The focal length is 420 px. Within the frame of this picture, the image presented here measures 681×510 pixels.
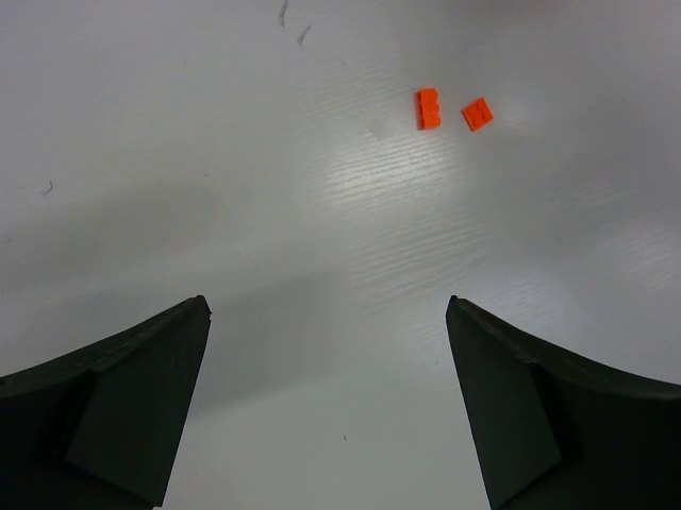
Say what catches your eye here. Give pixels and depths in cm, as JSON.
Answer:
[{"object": "little brick", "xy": [429, 107], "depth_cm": 26.0}]

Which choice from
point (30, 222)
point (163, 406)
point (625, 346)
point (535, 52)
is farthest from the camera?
point (625, 346)

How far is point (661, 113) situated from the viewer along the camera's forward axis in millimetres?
294

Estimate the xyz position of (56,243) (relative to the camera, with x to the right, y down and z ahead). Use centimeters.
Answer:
(-16.6, -0.7, 23.8)

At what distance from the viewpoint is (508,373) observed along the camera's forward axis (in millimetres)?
95

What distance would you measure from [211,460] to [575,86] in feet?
1.143

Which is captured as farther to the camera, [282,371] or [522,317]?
[522,317]

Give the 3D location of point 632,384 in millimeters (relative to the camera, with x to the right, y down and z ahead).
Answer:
(49, 22, 71)

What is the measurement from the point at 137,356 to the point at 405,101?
8.73 inches

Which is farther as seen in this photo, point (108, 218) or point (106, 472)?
point (108, 218)

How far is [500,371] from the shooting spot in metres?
0.099

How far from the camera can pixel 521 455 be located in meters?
0.088

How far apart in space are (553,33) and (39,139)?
322mm

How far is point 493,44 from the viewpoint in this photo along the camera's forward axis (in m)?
0.267

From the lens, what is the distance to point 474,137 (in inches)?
10.74

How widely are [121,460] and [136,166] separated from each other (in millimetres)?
191

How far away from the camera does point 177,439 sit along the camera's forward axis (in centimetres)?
12.3

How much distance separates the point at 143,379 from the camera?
0.333 ft
